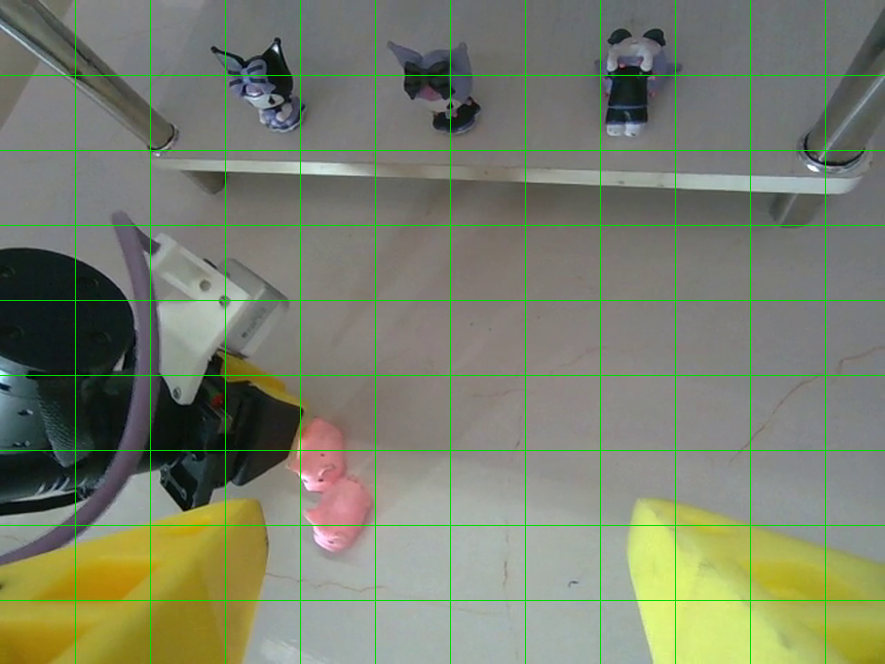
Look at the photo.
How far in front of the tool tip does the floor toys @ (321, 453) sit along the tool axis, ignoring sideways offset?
About 8.6 in
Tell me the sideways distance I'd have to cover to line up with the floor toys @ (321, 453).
3.3 in to the left
